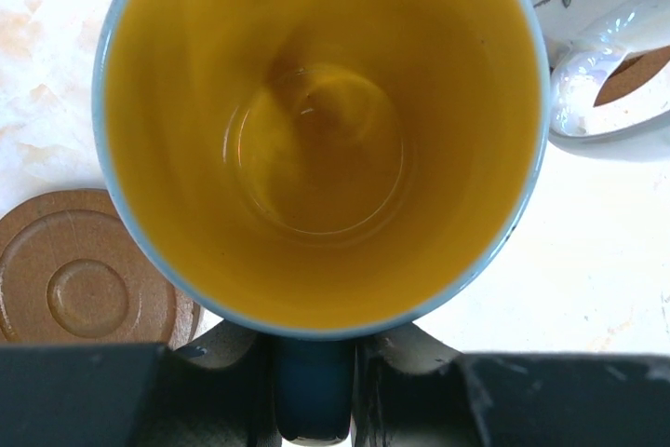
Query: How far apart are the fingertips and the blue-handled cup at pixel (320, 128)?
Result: roughly 0.053 m
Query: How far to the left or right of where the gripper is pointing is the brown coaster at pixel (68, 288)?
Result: Looks like 0.124 m to the left.
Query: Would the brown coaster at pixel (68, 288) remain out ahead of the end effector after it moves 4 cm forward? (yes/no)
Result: no
